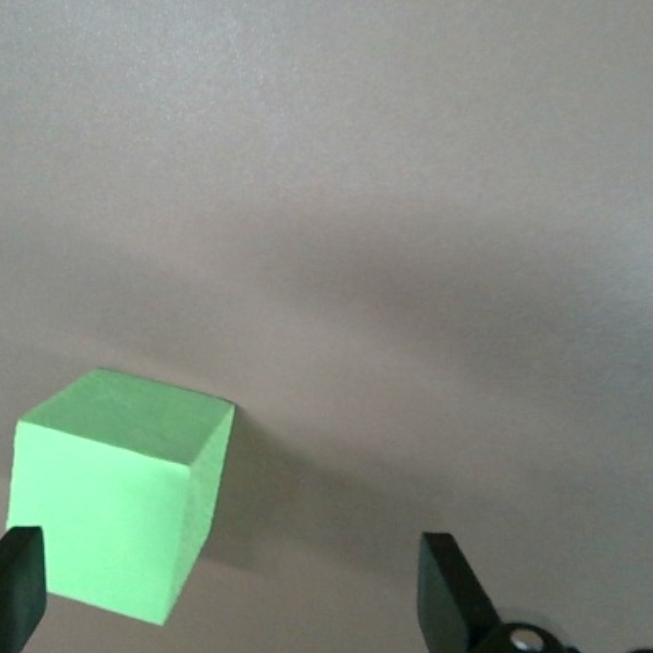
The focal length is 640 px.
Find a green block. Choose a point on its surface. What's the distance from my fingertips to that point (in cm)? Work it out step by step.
Where the fingertips would meet: at (232, 564), depth: about 16.4 cm
Green block: at (120, 456), depth: about 20.2 cm
Forward = object depth - fingertip depth = 20.2 - 16.4 = 3.8 cm
Right of the fingertips: about -3.8 cm
Down from the fingertips: about -2.0 cm
Distance = sqrt(forward^2 + right^2 + down^2) = sqrt(3.8^2 + (-3.8)^2 + (-2.0)^2) = 5.7 cm
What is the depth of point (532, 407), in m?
0.243
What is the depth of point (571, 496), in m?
0.249
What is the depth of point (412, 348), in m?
0.244
